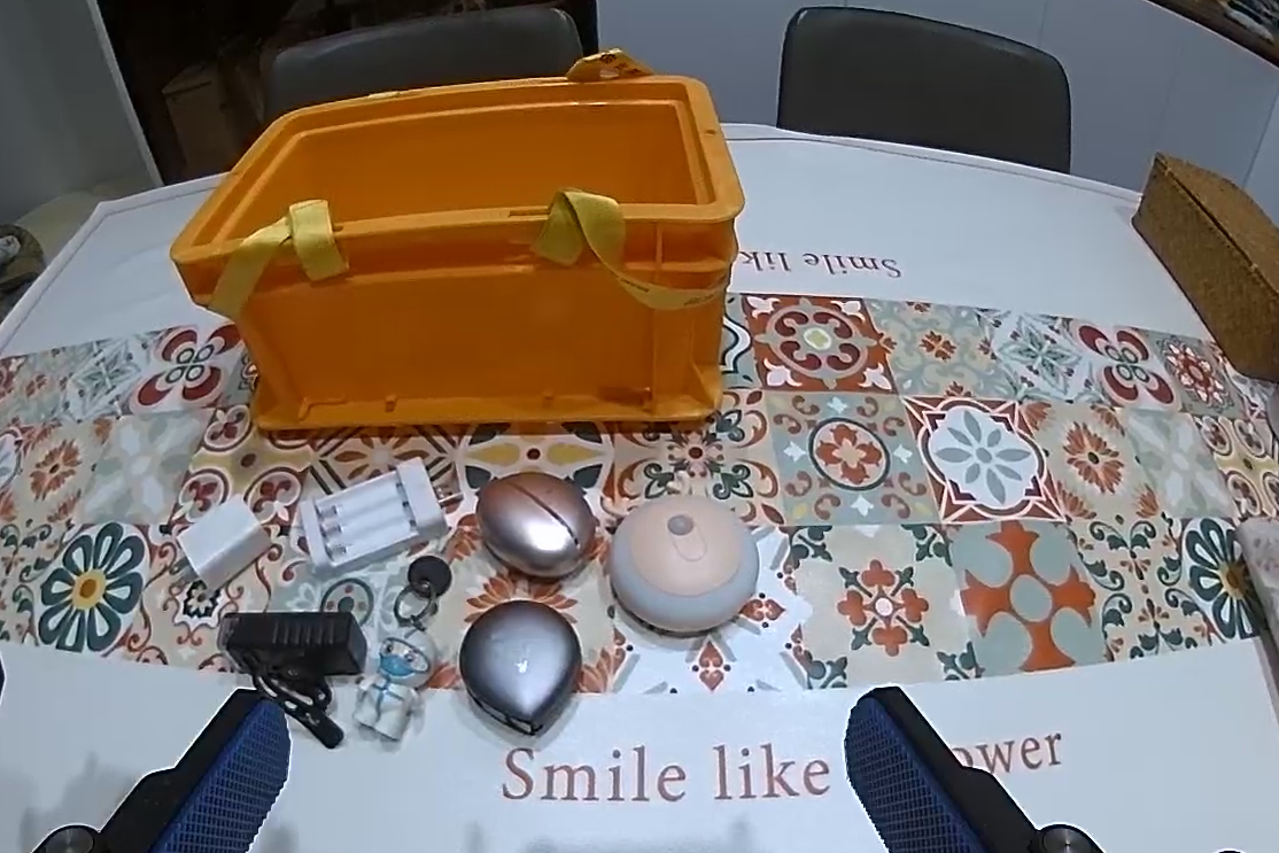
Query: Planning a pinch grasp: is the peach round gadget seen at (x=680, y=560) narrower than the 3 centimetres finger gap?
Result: No.
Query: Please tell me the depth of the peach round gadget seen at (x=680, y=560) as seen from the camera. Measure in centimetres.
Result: Approx. 32.2 centimetres.
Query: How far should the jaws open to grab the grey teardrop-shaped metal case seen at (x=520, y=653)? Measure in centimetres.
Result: Approx. 5.5 centimetres.
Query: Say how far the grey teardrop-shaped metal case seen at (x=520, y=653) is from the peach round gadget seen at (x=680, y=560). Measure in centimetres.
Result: Approx. 8.4 centimetres.
